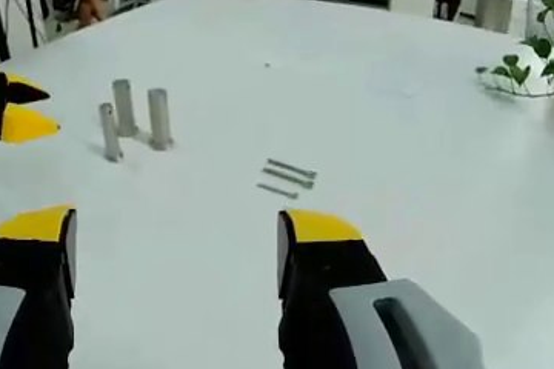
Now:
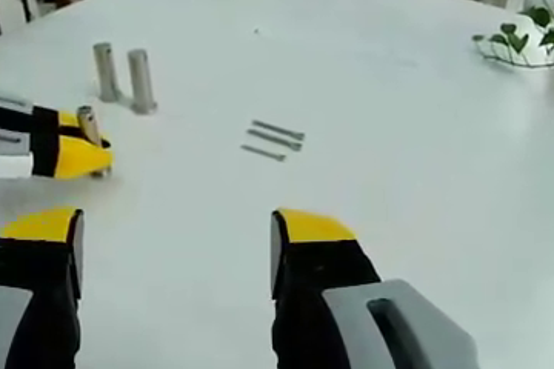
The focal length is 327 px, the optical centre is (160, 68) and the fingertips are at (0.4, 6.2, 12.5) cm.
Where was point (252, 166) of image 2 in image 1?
[266, 203]
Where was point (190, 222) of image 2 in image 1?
[207, 256]
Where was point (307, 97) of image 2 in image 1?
[317, 134]
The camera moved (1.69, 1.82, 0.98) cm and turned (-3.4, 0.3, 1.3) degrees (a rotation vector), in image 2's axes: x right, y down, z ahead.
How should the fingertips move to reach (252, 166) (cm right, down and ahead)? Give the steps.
Same point in image 1: (266, 203)
Lens distortion: too large to triangulate
Estimated depth ≈ 24.9 cm
Right of the camera ≈ 7.4 cm
Down from the camera ≈ 7.9 cm
From the fingertips = (right, down, depth) - fingertips = (7.4, 7.9, 24.9) - (0.4, 6.2, 12.5) = (7.0, 1.7, 12.4) cm
Between the fingers? no
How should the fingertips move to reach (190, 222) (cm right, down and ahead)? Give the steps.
Same point in image 1: (207, 256)
Lens distortion: too large to triangulate
Estimated depth ≈ 20.6 cm
Right of the camera ≈ 2.0 cm
Down from the camera ≈ 10.6 cm
From the fingertips = (right, down, depth) - fingertips = (2.0, 10.6, 20.6) - (0.4, 6.2, 12.5) = (1.6, 4.4, 8.1) cm
Between the fingers? no
